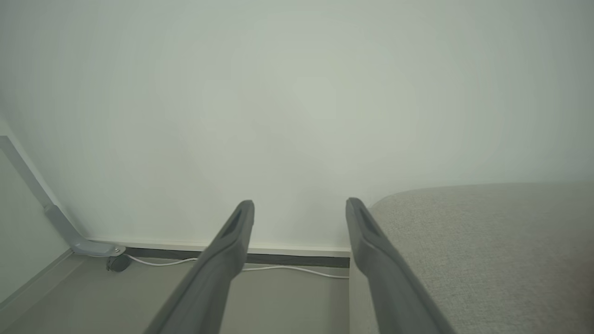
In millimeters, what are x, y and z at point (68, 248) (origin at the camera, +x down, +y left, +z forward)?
(271, 770, 742)

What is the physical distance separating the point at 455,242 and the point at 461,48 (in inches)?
12.52

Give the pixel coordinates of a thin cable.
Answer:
(297, 269)

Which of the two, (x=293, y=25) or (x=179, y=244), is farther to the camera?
(x=179, y=244)

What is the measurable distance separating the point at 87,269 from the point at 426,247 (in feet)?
3.350

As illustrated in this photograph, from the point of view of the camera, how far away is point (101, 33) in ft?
1.426

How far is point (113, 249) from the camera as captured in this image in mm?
738

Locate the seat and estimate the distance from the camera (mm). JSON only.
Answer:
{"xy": [482, 246], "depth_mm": 222}

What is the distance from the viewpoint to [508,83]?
36.9cm

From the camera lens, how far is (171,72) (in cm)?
45.5

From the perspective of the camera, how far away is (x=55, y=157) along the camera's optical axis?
623mm

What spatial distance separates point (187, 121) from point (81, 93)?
267mm

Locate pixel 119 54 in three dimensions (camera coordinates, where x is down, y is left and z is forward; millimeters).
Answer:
(-237, 359, 452)

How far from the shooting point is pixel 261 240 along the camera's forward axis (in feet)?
2.200

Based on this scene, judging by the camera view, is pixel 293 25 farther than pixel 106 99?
No

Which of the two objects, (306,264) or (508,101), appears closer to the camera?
(508,101)

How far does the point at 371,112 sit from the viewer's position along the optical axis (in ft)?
1.423

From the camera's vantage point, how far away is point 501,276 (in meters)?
0.190

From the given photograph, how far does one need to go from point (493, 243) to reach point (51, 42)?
840mm
